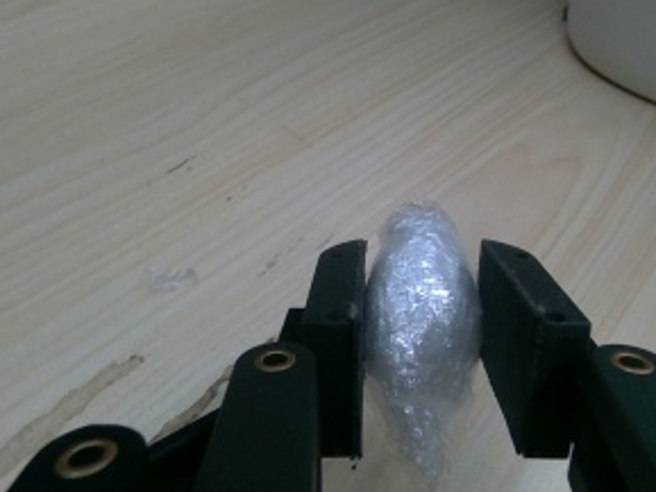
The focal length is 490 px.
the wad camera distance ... 0.079 metres
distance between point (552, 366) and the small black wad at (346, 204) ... no small black wad visible
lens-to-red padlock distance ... not in the image
